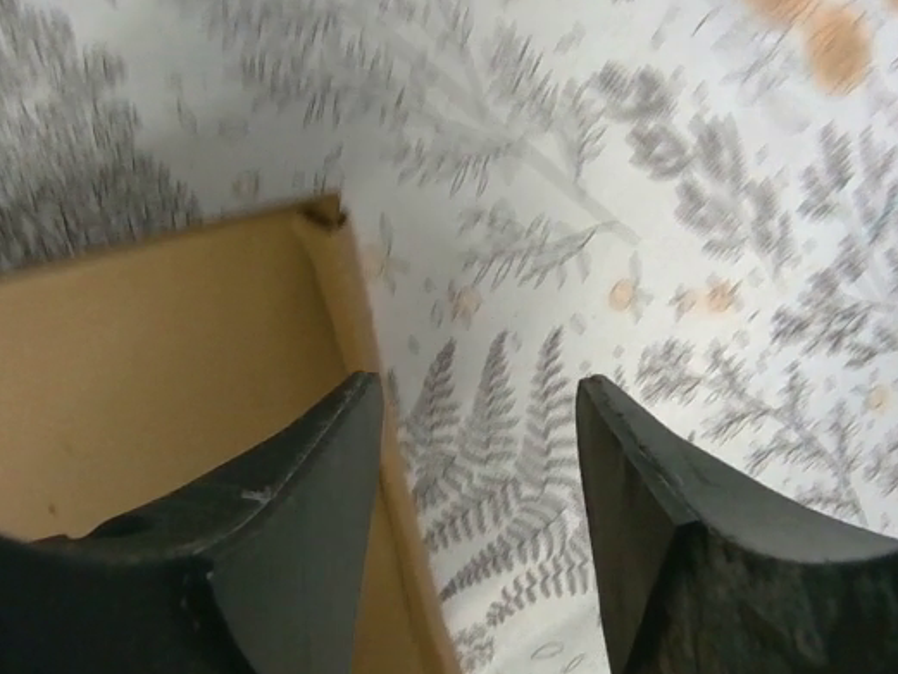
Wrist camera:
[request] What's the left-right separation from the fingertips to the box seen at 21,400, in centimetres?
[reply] 12.1 cm left.
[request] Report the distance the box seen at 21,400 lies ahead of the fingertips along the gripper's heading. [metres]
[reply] ~0.022 m.
